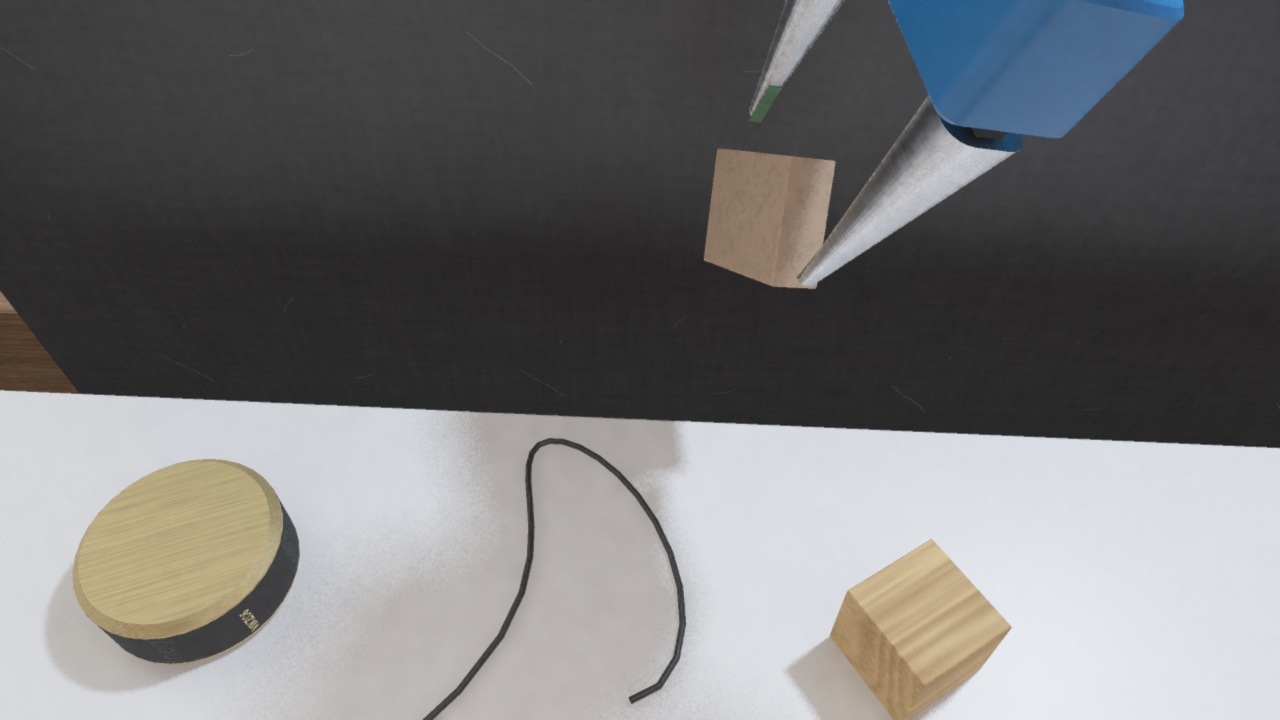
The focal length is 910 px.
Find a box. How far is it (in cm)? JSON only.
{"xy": [767, 214], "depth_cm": 38.3}
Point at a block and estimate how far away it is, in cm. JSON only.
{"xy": [917, 630], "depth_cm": 34.9}
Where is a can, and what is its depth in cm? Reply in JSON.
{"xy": [187, 561], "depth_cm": 37.8}
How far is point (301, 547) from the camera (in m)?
0.421
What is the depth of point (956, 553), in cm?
41.9
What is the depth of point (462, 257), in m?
0.546
